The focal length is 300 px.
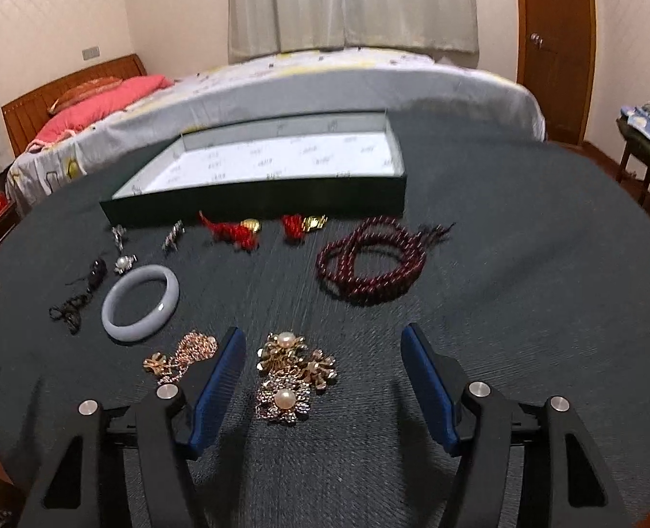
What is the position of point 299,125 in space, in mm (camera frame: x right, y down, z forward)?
(-36, -197, 389)

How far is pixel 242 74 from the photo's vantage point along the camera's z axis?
88.7 cm

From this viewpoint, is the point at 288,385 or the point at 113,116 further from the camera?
the point at 113,116

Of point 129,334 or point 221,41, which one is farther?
point 221,41

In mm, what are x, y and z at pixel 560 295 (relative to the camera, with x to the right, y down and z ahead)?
(161, 22, 154)

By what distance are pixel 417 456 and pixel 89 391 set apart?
0.646 ft

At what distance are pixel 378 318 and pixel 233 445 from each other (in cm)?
10.4

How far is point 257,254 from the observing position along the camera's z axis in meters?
0.22

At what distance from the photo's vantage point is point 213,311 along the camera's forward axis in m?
0.18

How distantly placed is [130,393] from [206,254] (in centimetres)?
12.4

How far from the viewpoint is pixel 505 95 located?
49.3 centimetres

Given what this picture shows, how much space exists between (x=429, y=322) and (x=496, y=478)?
4.64 inches

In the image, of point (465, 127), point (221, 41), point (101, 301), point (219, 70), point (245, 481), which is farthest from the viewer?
point (221, 41)

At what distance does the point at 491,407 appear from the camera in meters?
0.06

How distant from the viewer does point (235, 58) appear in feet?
5.34

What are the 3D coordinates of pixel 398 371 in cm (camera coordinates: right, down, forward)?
(3.7, 5.4, 13.9)

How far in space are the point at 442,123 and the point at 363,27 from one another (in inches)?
61.85

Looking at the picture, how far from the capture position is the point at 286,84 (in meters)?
0.56

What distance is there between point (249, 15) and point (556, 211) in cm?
209.6

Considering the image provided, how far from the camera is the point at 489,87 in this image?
49.3cm

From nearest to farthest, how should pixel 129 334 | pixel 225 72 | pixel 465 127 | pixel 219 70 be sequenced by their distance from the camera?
pixel 129 334
pixel 465 127
pixel 225 72
pixel 219 70

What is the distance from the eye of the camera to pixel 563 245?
186mm

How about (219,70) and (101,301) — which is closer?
(101,301)
